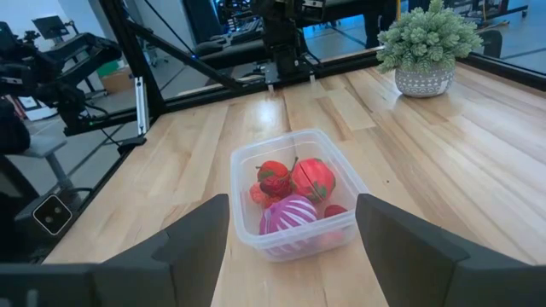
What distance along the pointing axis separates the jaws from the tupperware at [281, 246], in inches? 4.0 in.
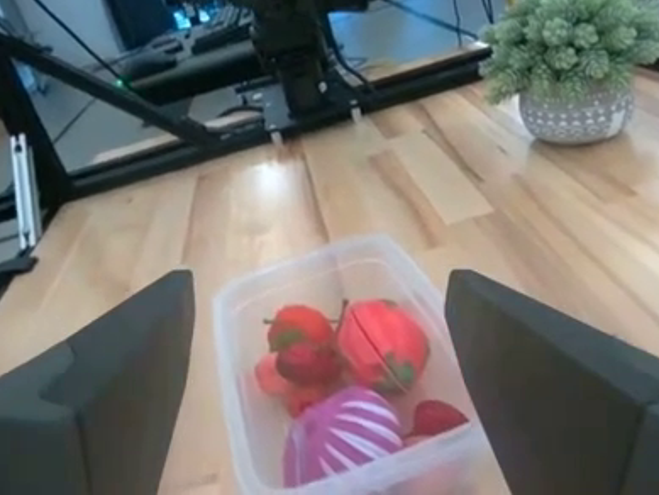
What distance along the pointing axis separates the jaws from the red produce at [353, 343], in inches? 5.9 in.
